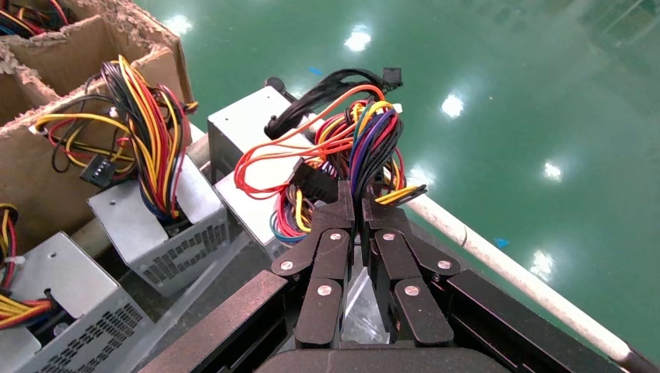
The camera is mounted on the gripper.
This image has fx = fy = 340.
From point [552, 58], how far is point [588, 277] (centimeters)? Around 199.1 cm
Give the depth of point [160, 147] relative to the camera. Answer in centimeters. Around 27.8 cm
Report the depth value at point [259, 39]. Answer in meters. Around 1.877 m
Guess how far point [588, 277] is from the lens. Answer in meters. Around 1.693 m
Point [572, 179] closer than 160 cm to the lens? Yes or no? No
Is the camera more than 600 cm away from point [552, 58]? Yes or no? No
